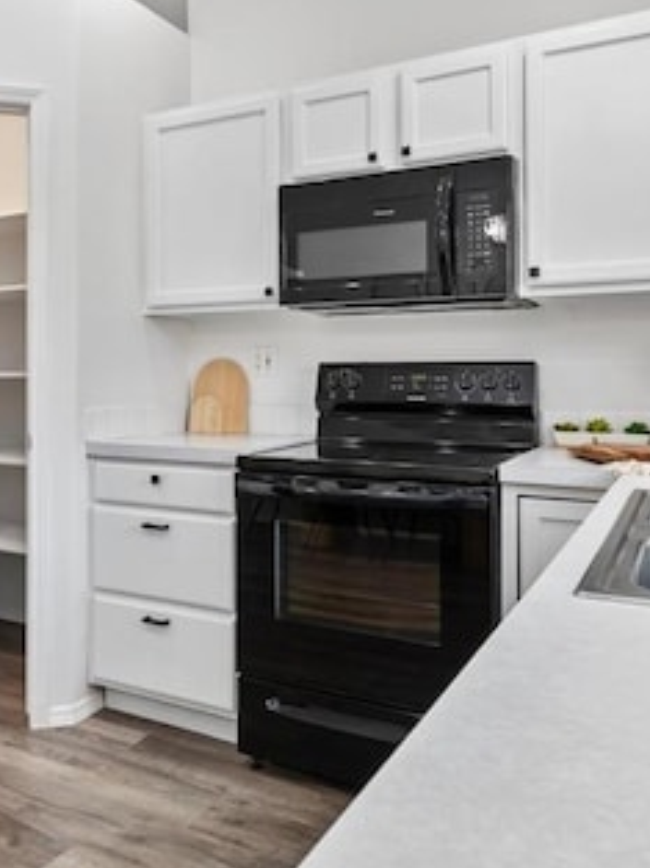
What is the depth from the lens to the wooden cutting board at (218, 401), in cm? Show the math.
Opposite edges: (218, 356), (218, 436)
Physical span across the line of sight ≈ 30.1 cm
Span in pixels = 436 - 356 = 80 px
Focal length ≈ 800 px
Depth = focal length × physical span / span in pixels = 800 × 30.1 / 80 = 301.0 cm
